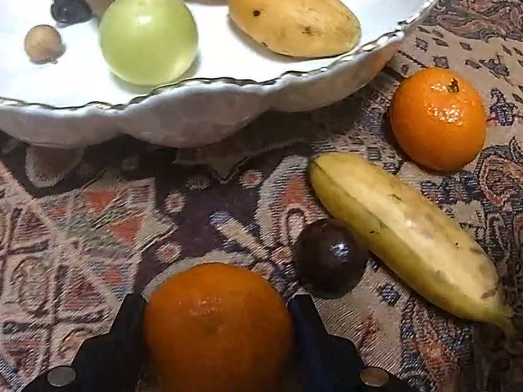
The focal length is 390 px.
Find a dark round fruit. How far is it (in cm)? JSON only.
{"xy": [330, 257], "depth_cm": 12.4}
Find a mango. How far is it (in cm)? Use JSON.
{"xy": [291, 11], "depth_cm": 16.5}
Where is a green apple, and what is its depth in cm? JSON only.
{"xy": [150, 36], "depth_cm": 15.8}
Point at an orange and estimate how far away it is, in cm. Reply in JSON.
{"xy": [219, 335], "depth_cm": 9.7}
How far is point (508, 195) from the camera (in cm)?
14.9
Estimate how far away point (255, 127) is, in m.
0.175
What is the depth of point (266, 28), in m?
0.173
